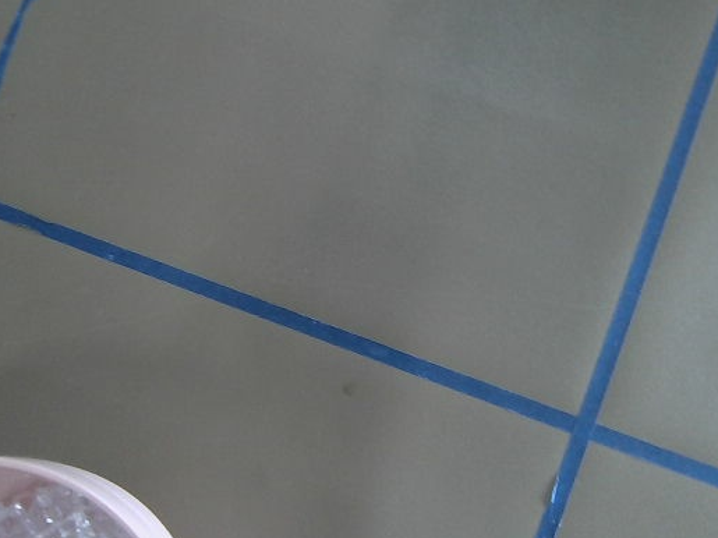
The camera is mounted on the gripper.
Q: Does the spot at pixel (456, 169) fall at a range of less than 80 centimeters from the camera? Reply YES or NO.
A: YES
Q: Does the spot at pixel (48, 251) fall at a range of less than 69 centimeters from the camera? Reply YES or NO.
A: YES
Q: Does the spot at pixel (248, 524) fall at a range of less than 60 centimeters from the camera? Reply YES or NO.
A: YES
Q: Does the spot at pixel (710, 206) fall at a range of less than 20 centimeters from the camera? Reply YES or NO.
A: NO
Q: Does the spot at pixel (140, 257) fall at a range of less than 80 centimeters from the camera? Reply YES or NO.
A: YES
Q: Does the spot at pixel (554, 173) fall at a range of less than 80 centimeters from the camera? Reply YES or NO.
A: YES
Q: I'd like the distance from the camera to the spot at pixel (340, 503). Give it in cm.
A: 36.1 centimeters
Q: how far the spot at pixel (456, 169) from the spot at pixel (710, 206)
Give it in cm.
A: 14.6 centimeters
